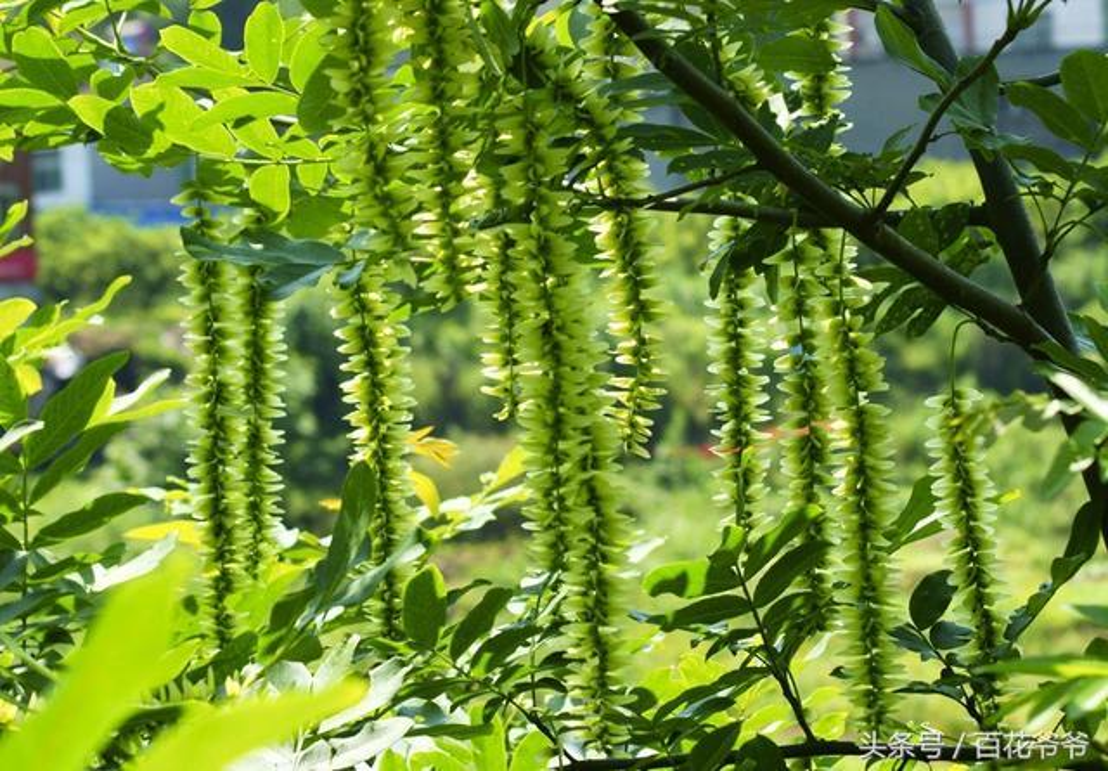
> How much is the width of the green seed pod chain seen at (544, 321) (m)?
About 0.03 m, judging by the image.
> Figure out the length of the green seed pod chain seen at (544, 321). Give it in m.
Probably 0.26 m.
